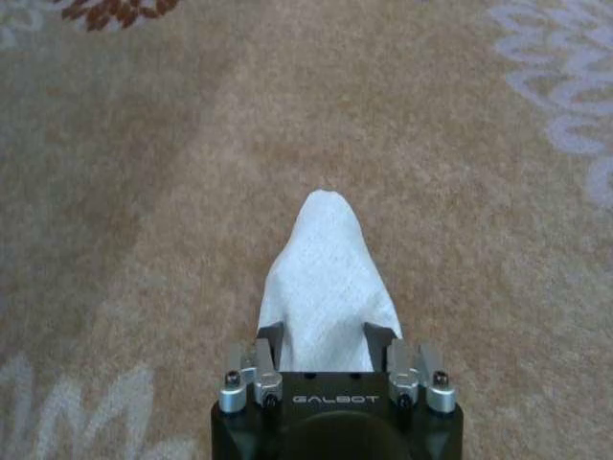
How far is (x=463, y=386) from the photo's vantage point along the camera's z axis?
0.210 metres

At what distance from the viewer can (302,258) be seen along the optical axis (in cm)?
24.2

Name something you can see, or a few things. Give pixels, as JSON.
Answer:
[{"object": "paper", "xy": [329, 287]}]
